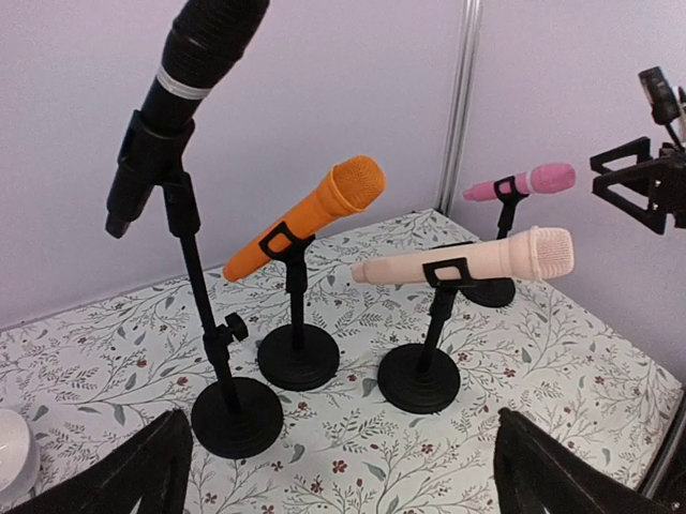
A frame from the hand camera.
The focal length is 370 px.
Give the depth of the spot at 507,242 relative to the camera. The camera is 29.7 cm from the spot at 507,242.
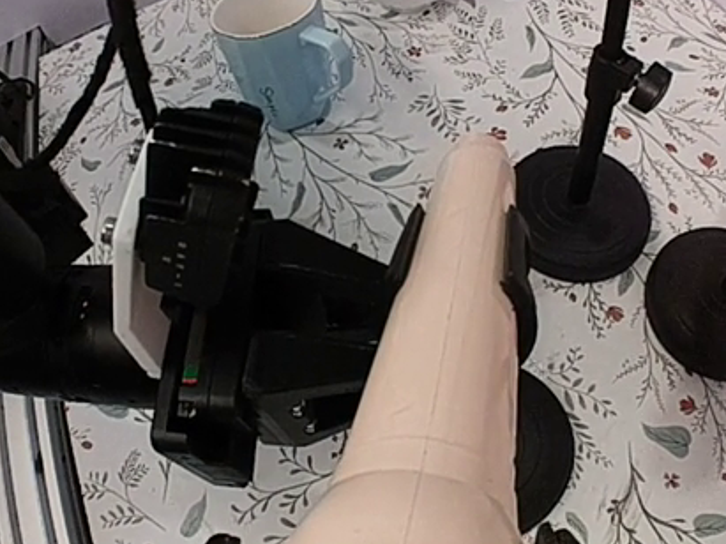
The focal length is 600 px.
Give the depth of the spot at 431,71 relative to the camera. The camera is 50.9 cm from the spot at 431,71.
